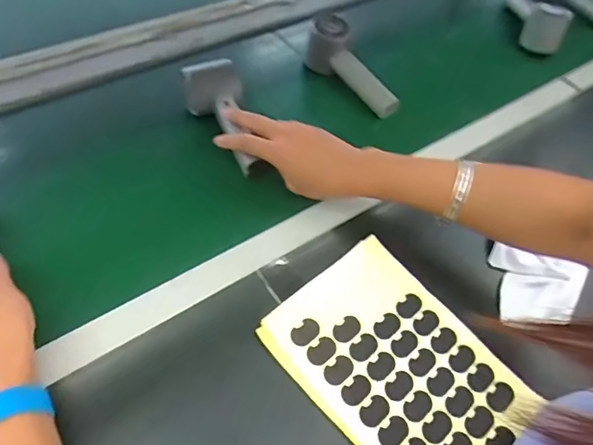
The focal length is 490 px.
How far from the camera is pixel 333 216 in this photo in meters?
0.51

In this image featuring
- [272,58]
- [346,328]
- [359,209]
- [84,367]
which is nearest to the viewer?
[84,367]

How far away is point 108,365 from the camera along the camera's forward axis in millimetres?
396

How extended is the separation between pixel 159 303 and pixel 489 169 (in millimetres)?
316

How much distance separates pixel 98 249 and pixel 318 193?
375 mm

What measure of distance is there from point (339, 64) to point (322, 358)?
1.256ft

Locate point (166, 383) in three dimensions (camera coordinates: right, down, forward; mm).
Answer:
(-108, 134, 404)

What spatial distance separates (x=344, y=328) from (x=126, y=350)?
18.9 centimetres

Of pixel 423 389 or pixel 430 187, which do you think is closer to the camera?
pixel 423 389

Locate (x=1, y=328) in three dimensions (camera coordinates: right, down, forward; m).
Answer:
(-0.205, 0.074, 0.340)

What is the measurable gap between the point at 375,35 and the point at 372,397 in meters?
0.73

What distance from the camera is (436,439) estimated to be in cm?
40.2

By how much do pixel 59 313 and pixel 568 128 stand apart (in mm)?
774

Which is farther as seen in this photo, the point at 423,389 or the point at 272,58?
the point at 272,58

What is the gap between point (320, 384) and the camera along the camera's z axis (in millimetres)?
412

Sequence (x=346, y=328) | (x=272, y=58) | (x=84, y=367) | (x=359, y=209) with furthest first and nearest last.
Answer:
(x=272, y=58) → (x=359, y=209) → (x=346, y=328) → (x=84, y=367)

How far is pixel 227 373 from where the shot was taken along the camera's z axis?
0.41m

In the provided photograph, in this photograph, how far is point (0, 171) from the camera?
2.107 feet

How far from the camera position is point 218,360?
1.345 feet

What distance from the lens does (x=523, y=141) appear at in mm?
678

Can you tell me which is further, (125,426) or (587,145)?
(587,145)

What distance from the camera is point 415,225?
1.647ft

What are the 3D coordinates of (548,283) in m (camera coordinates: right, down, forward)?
(0.263, 0.063, 0.507)
